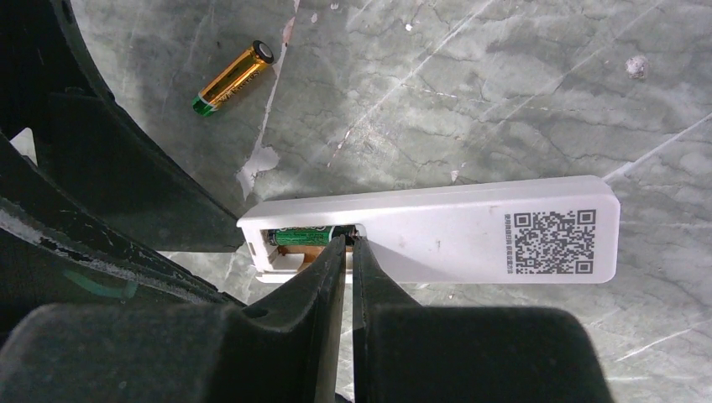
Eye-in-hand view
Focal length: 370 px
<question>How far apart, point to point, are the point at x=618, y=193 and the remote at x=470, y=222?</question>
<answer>57 millimeters.</answer>
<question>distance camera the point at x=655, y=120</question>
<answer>121 millimeters.</answer>
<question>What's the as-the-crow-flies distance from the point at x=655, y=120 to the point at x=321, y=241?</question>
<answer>128 millimeters.</answer>
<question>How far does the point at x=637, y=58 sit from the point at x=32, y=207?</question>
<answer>167 millimeters.</answer>
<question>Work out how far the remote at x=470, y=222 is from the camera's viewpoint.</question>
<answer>132 millimeters.</answer>
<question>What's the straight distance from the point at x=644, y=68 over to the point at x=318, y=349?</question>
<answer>129 millimeters.</answer>
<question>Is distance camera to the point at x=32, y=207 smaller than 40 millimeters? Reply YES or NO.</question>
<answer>NO.</answer>
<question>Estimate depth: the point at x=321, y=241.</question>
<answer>156 millimeters.</answer>
